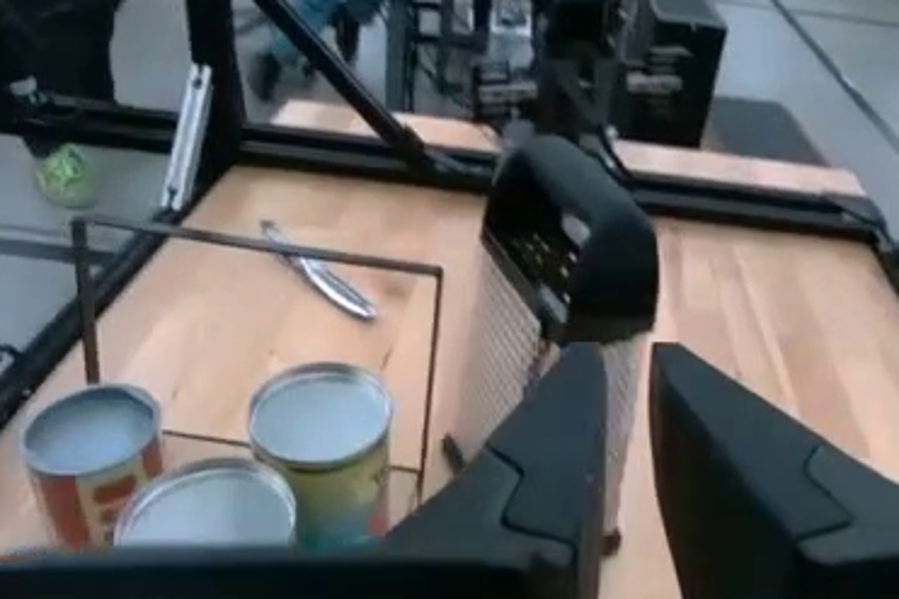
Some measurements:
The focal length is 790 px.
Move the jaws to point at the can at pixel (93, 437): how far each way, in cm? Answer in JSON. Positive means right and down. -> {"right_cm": -25.2, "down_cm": 17.4}
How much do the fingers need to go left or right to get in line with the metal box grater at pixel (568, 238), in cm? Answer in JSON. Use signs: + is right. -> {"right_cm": -0.7}
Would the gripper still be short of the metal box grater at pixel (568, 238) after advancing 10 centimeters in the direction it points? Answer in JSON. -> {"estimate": true}
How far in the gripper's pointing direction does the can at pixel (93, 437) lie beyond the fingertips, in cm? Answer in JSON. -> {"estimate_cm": 24.7}
